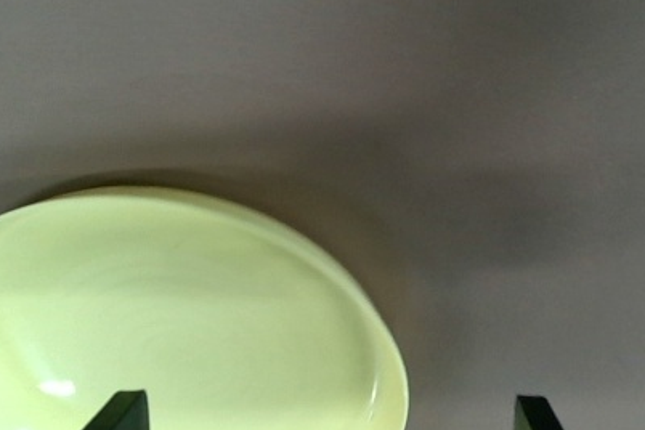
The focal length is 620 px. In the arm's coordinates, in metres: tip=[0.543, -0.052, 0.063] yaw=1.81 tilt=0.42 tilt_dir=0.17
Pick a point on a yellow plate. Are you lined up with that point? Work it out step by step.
Yellow plate: at (183, 296)
Where the gripper would land: (348, 277)
Error right in the picture ≈ -0.063 m
Error up in the picture ≈ -0.020 m
Picture right, in the arm's axes = (cos(yaw), sin(yaw)) = (cos(1.81), sin(1.81)) = (-0.237, 0.972)
Picture up, in the arm's axes = (-sin(yaw), cos(yaw)) = (-0.972, -0.237)
Move = error right * picture right + error up * picture up = -0.063 * (-0.237, 0.972) + (-0.020) * (-0.972, -0.237) = (0.034, -0.056) m
Target = tip + move = (0.543, -0.052) + (0.034, -0.056) = (0.577, -0.108) m
Length of the move = sqrt(0.034^2 + (-0.056)^2) = 0.066 m
Lined up (within 0.02 m)? 0.066 >= 0.02, so no
